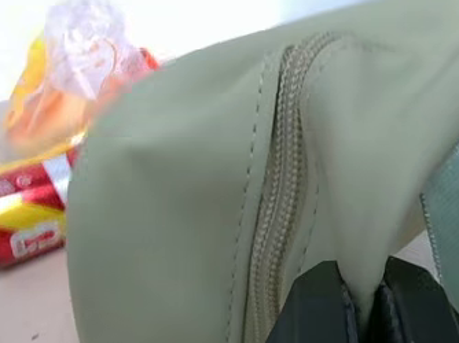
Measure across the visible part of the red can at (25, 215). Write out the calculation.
Real size ≈ 5.3 cm
Opposite edges: (10, 170), (38, 253)
Size in the image = √((38 − 10)² + (253 − 170)²) = 88 px
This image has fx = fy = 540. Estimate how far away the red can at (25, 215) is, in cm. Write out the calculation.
Distance = focal length × real size / size in the image = 540 × 5.3 / 88 = 32.5 cm
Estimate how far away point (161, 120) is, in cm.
12.2
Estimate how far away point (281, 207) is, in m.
0.108
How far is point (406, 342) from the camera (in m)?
0.069
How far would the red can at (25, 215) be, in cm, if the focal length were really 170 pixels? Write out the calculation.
Distance = focal length × real size / size in the image = 170 × 5.3 / 88 = 10.2 cm
